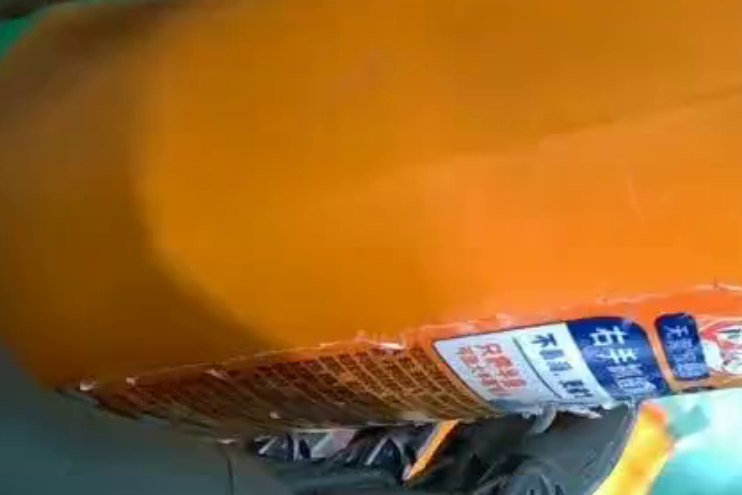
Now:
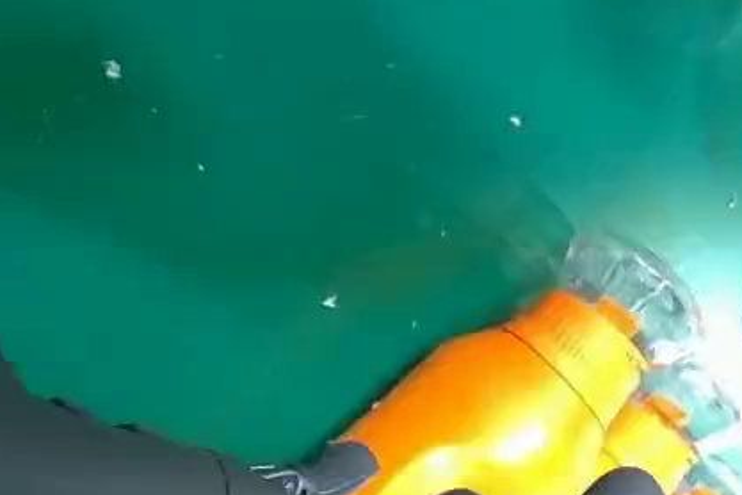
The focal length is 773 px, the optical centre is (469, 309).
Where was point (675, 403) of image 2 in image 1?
hidden
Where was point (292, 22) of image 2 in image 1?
out of view
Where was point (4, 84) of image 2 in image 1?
out of view
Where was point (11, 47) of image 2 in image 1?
out of view
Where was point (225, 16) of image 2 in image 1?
out of view
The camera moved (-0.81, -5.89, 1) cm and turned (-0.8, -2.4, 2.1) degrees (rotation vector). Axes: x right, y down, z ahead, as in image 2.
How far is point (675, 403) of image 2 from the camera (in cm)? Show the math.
Match in image 1: hidden, so can't triangulate
Depth by eye ≈ 33.2 cm
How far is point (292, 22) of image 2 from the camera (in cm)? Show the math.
Match in image 1: out of view, so can't triangulate
Depth by eye ≈ 19.9 cm
